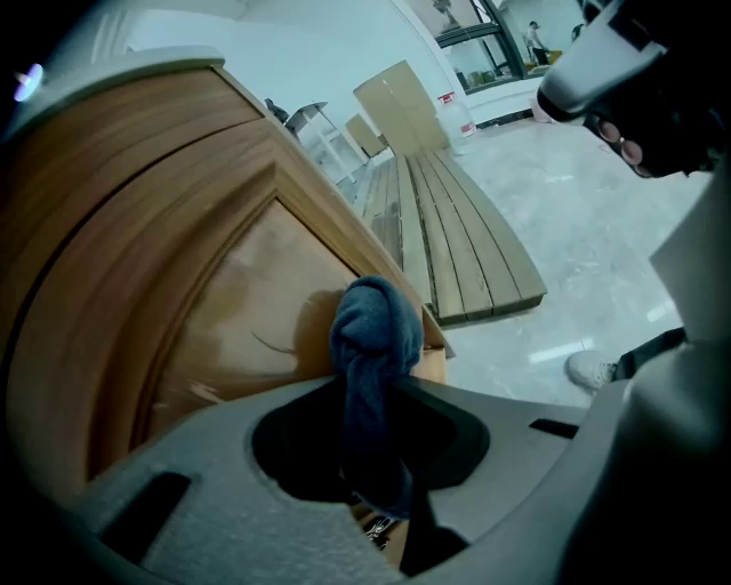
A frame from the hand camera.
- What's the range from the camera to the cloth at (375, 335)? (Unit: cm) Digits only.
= 9.7
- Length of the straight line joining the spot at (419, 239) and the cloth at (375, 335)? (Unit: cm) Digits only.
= 62.3
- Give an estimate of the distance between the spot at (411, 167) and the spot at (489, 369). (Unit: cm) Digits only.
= 162.9
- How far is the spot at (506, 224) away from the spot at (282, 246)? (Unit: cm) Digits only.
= 78.9
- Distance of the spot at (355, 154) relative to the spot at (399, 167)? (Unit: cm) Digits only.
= 61.1
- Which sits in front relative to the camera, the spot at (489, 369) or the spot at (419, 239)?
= spot at (489, 369)
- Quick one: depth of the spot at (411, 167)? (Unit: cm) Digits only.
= 133.9
